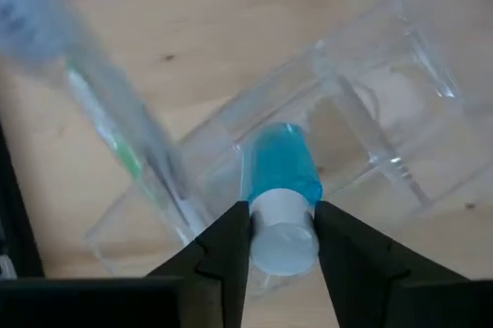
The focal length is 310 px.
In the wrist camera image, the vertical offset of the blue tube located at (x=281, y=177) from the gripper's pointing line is 1 cm up.
